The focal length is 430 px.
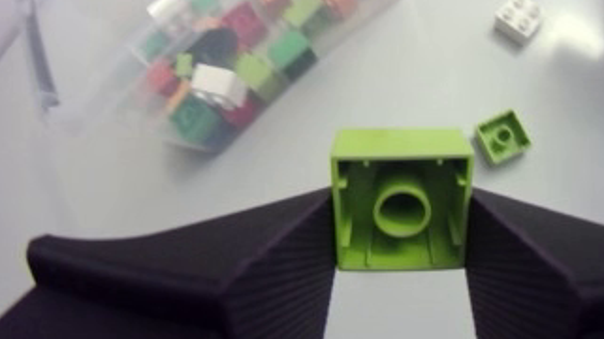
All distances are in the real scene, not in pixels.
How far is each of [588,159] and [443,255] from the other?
24.6cm

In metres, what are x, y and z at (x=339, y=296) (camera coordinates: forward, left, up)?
(0.312, -0.025, -0.096)

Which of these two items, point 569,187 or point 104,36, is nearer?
point 569,187

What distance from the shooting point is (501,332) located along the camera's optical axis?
0.068 metres

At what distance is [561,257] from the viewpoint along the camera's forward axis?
4.8 cm

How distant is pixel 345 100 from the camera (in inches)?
13.37

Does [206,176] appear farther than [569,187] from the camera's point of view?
Yes

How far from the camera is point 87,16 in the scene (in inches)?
12.82

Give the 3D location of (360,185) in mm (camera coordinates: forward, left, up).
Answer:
(106, -14, -4)

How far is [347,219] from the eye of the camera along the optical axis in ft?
0.345

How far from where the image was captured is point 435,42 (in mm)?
325

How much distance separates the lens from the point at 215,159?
14.41 inches

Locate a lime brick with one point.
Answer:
(403, 200)

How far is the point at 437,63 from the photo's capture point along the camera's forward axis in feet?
1.055

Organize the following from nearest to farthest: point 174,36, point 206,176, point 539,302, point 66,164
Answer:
point 539,302 < point 174,36 < point 206,176 < point 66,164

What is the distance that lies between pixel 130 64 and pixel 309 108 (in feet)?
0.588

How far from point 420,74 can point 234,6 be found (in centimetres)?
16.8

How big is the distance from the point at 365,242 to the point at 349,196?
0.041 feet
